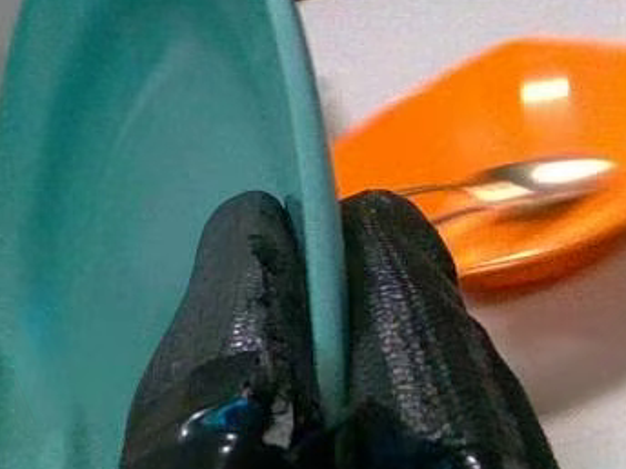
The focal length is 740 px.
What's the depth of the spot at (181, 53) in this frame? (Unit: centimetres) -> 15.3 centimetres
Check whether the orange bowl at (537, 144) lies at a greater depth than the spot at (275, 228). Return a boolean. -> True
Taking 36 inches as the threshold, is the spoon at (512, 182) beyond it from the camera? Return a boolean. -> False
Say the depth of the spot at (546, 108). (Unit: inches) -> 15.7 inches
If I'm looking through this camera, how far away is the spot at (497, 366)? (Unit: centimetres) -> 7.0 centimetres
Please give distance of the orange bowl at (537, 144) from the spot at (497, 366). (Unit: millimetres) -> 351 millimetres
